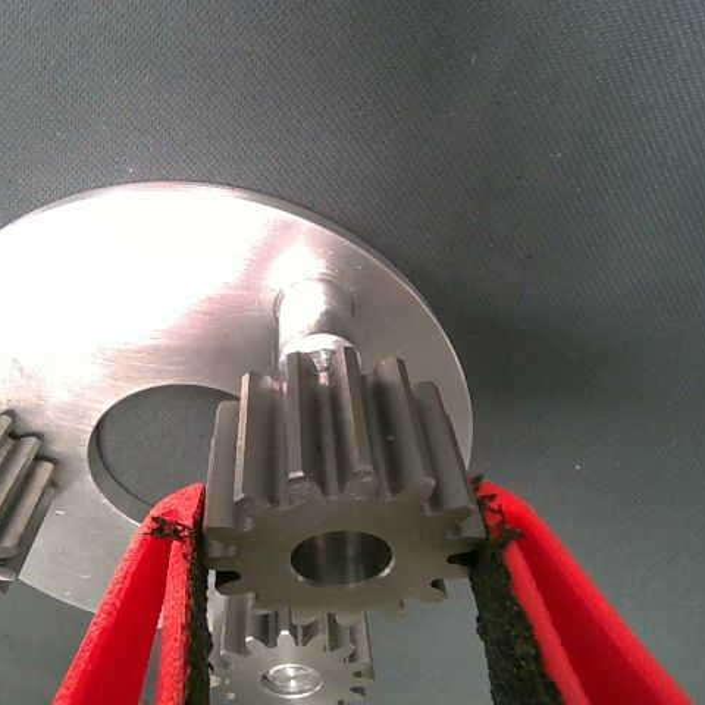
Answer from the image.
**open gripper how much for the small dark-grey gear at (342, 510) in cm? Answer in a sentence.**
I'd estimate 3.7 centimetres.

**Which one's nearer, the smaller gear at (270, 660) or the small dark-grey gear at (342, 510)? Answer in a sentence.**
It's the small dark-grey gear.

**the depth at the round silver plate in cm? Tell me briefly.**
Maybe 11.7 centimetres.

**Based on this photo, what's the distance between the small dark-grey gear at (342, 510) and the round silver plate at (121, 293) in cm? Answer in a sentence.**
That's roughly 6.7 centimetres.

